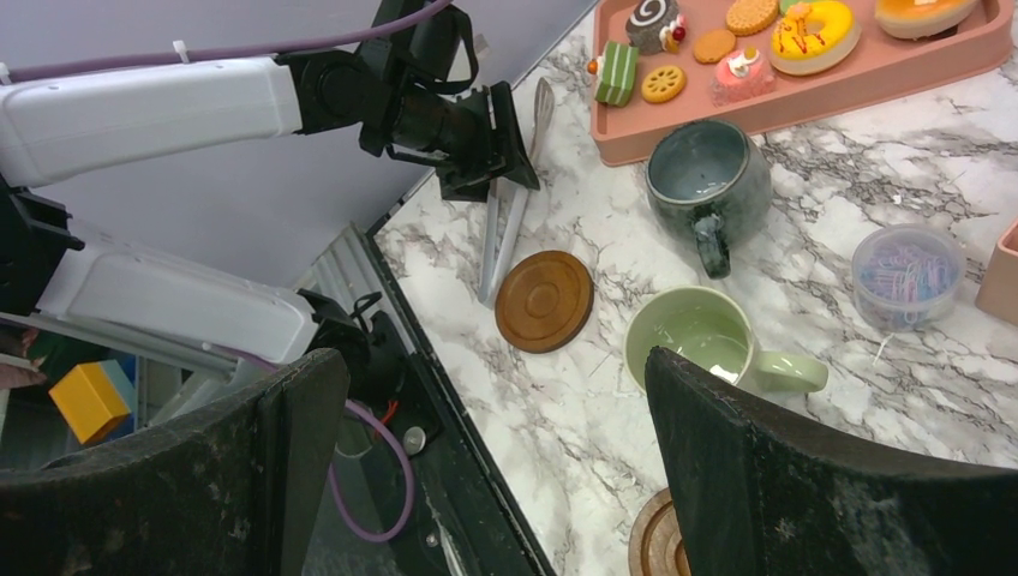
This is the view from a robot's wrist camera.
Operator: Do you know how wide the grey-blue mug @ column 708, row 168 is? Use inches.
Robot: 3.6 inches
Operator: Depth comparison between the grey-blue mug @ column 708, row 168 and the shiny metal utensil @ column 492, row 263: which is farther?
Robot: the shiny metal utensil
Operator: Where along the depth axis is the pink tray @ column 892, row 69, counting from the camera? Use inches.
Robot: 16.1 inches
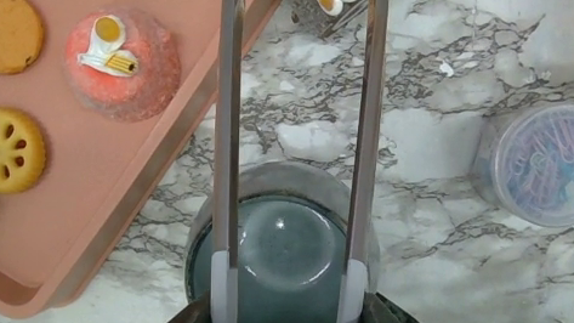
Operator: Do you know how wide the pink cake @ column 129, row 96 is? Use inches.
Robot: 2.1 inches
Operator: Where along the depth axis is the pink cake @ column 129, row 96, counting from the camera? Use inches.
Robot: 9.9 inches
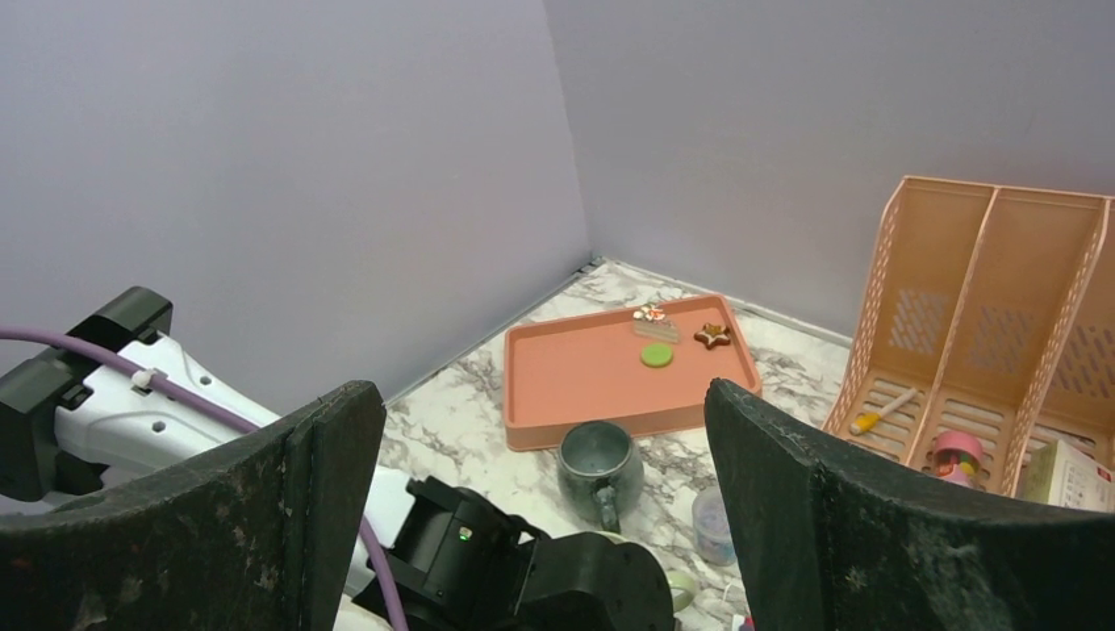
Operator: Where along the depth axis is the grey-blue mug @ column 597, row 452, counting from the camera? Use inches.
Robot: 24.8 inches
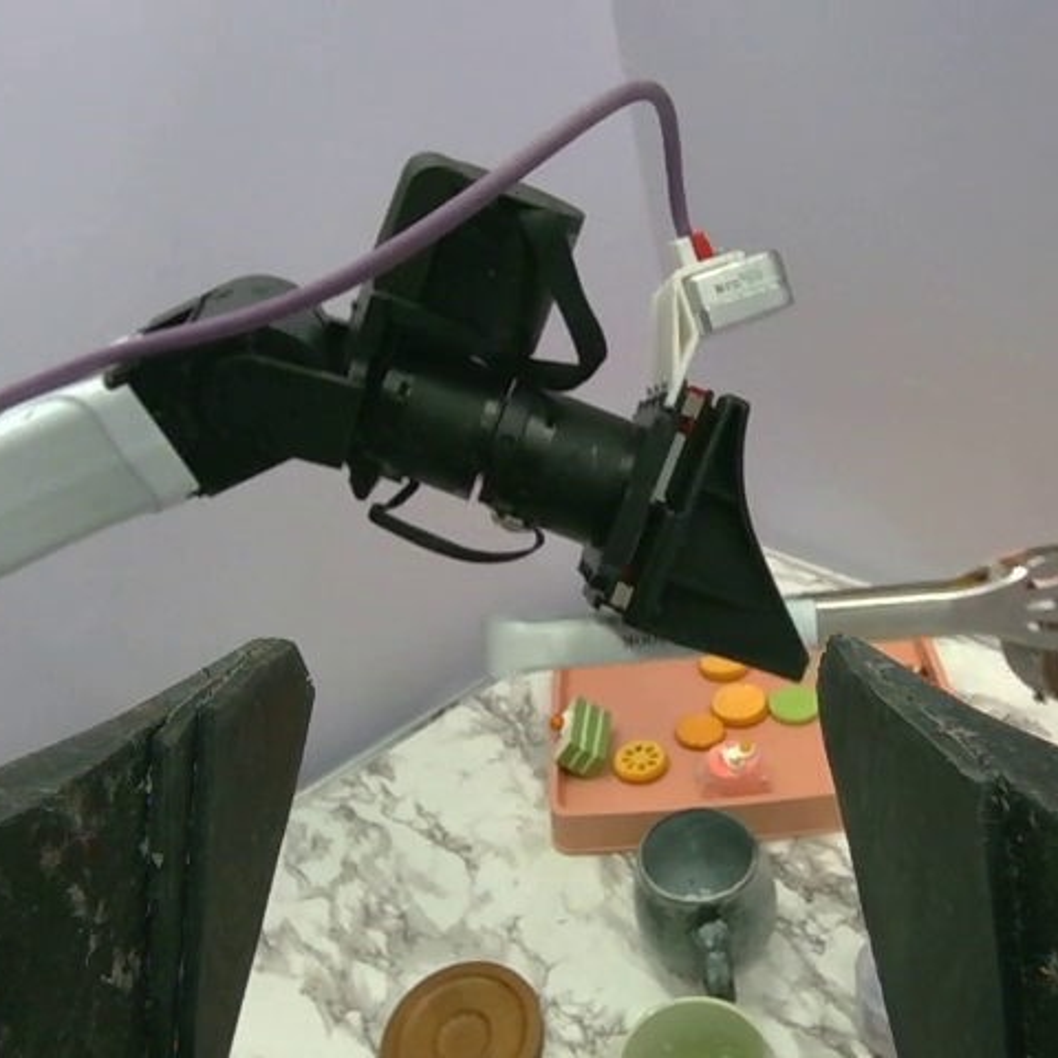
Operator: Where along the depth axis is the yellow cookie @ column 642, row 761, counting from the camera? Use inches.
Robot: 31.2 inches
